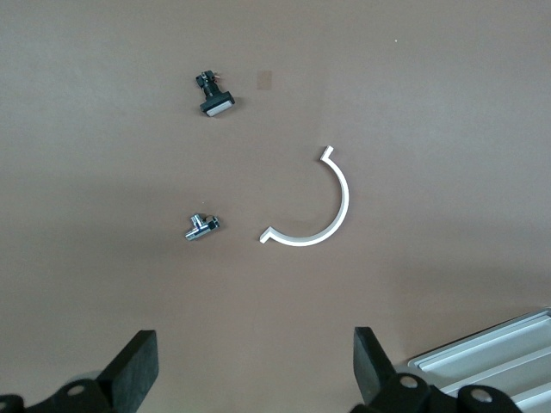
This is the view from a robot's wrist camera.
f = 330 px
(1) How much further away from here is pixel (188, 199) than pixel (483, 396)? Tell me briefly.
Solution: Roughly 18 inches farther from the camera.
(2) How far does pixel (304, 45) lie from the point of view of this shot? Tell me briefly.
Solution: Close to 20 inches.
(3) I need the actual distance from pixel (356, 251) to pixel (34, 360), not the on-screen one. Tell me briefly.
Solution: roughly 25 inches
(4) Depth to pixel (356, 251), please. Tell me briefly.
Solution: Looks like 23 inches.
(5) How far back from the lens is pixel (70, 192)? Tell me briefly.
Solution: 22 inches from the camera.
(6) In this photo, does pixel (174, 352) lie less than 40 inches from the point the shot was taken from?
Solution: Yes
(7) Find the distance between pixel (34, 360) and the camera. Tell me briefly.
Solution: Roughly 24 inches.
